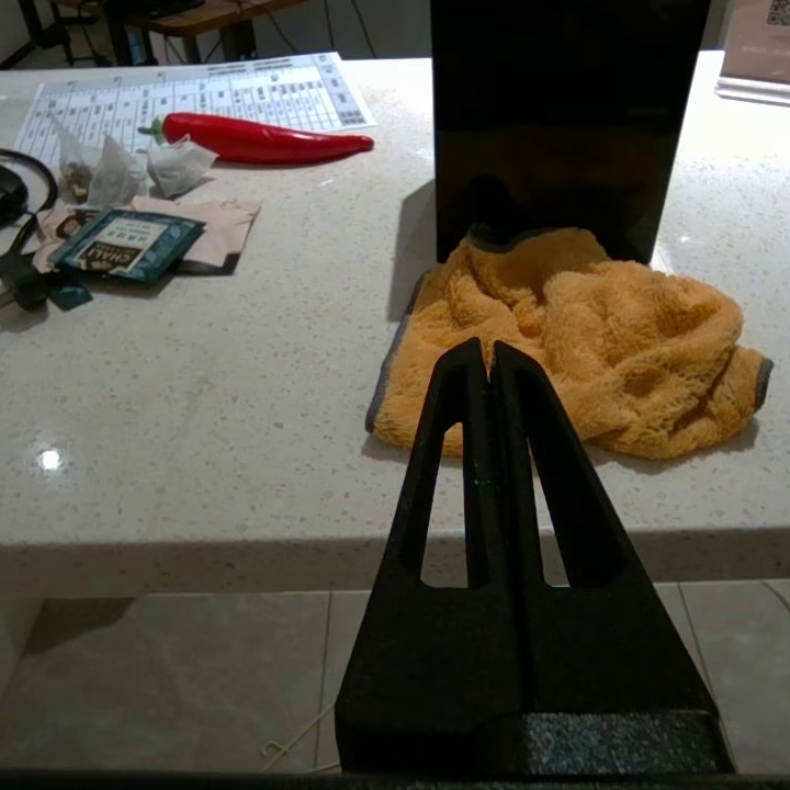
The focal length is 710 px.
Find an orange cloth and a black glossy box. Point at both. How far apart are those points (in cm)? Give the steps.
Orange cloth: at (627, 330), depth: about 34.7 cm
Black glossy box: at (563, 75), depth: about 36.5 cm
Difference across the image: about 13.6 cm
Depth difference = 36.5 - 34.7 = 1.8 cm
Straight-line distance = sqrt(difference across the image^2 + depth difference^2) = sqrt(13.6^2 + 1.8^2) = 13.7 cm
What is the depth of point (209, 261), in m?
0.445
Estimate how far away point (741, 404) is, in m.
0.320
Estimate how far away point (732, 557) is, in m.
0.300
